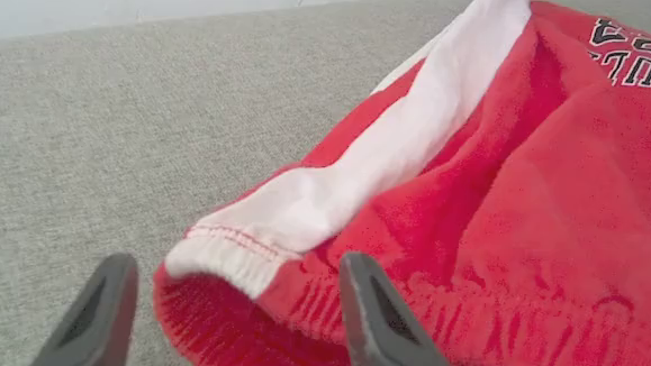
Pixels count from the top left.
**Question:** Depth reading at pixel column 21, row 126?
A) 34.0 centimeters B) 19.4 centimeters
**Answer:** B) 19.4 centimeters

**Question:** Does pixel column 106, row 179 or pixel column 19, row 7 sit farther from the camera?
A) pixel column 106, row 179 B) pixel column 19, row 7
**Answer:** B) pixel column 19, row 7

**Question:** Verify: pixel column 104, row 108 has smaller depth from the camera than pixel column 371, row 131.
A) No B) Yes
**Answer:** A) No

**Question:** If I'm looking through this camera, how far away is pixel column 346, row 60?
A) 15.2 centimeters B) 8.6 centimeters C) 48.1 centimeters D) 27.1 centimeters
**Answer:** D) 27.1 centimeters

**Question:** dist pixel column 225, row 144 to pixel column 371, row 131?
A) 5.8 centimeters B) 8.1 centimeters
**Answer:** A) 5.8 centimeters

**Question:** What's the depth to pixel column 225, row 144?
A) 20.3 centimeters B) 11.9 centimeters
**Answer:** A) 20.3 centimeters

